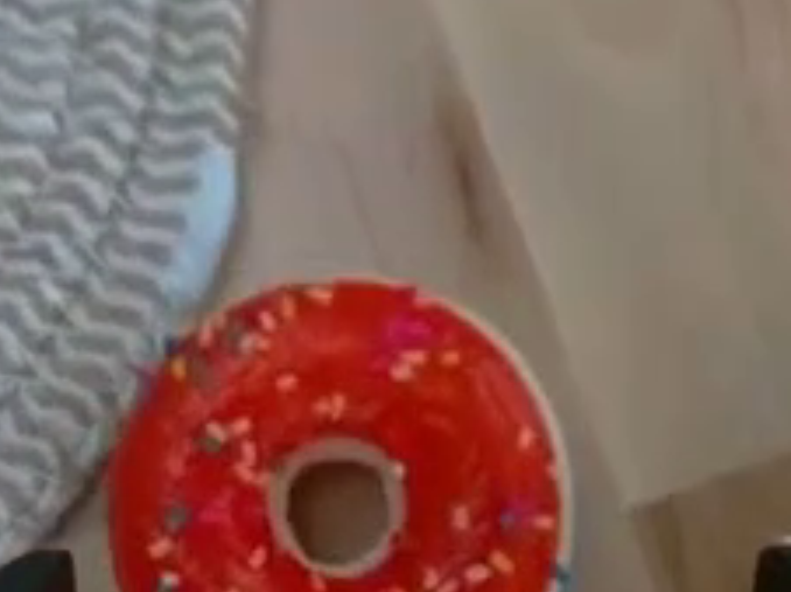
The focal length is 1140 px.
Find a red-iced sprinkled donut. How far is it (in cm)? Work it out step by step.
Location: (341, 373)
Opposite edges: (113, 514), (568, 514)
Apparent size = 568 − 113 = 455 px
True size ≈ 4.8 cm
Distance = focal length × true size ÷ apparent size = 1140 × 4.8 ÷ 455 = 12.0 cm
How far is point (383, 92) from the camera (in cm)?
14.1
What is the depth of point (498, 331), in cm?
13.7
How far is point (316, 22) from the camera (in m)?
0.142
